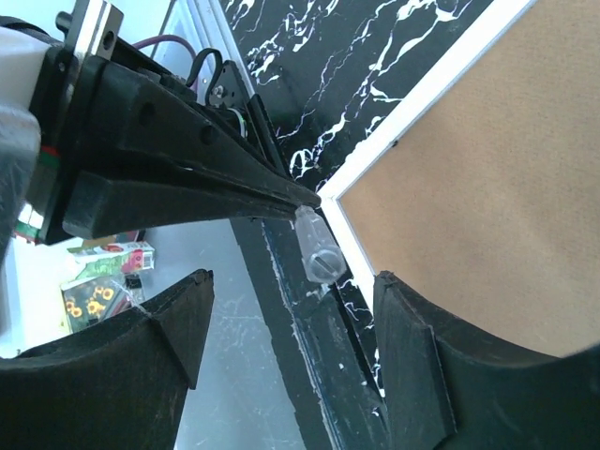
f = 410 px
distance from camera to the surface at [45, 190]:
12.5 centimeters.
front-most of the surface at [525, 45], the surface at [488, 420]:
The surface at [488, 420].
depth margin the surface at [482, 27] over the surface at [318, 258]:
10.9 centimeters.
